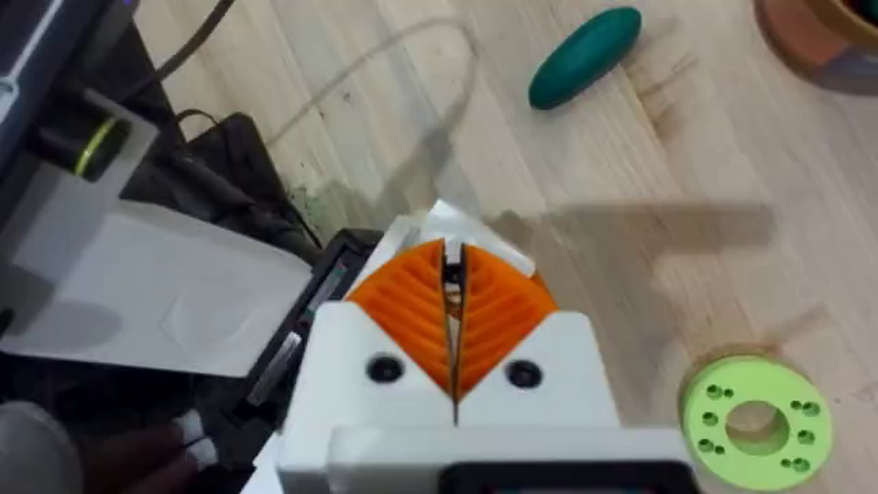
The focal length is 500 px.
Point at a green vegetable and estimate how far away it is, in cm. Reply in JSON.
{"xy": [598, 43], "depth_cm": 33.8}
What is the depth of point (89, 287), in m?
0.15
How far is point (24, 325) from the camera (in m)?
0.15
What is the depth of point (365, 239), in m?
0.22
